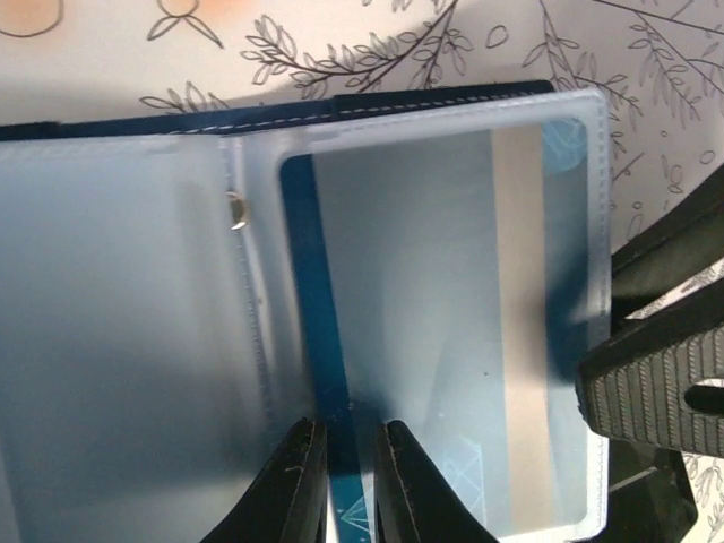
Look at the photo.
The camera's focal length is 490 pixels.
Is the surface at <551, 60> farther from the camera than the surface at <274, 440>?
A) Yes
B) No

A)

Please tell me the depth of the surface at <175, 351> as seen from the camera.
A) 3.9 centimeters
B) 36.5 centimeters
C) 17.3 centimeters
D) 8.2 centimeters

D)

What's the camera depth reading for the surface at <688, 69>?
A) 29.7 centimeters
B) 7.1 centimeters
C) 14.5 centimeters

C)

